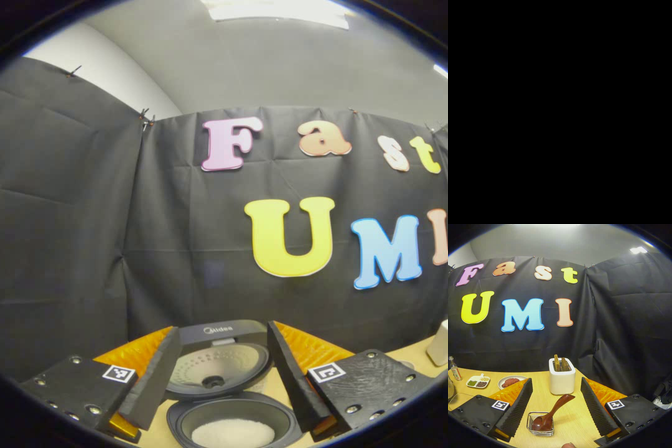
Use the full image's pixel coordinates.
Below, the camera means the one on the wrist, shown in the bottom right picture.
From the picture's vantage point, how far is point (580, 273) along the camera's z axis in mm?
1086

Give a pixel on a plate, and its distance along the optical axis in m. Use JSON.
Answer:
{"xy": [502, 382], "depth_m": 0.498}

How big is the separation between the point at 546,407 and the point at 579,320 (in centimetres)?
94.1

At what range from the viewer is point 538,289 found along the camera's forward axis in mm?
886

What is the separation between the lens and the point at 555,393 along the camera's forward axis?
1.419 ft

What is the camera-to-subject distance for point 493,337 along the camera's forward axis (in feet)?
2.407

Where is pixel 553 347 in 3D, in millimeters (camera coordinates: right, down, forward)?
(-64, 124, 958)

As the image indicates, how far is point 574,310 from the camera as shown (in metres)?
1.041

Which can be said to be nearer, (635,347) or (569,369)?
(569,369)

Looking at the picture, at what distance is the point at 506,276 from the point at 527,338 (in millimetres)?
769

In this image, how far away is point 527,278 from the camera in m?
0.825

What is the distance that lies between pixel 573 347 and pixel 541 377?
539 mm

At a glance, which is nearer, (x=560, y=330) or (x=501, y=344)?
(x=501, y=344)

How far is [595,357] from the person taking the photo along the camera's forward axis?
1.020 meters

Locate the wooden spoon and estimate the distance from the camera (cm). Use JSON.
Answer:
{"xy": [551, 414], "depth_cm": 20.4}

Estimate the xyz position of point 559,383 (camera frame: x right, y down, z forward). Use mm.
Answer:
(-2, 256, 425)

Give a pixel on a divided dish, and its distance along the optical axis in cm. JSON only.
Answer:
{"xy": [477, 382], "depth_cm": 42.1}

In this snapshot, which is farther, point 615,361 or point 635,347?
point 615,361

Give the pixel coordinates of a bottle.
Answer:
(455, 368)

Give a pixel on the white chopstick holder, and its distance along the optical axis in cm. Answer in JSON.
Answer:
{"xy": [562, 379], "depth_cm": 42.1}

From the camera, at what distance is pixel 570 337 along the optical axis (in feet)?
3.390

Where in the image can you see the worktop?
(571, 423)

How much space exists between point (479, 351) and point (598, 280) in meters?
1.522
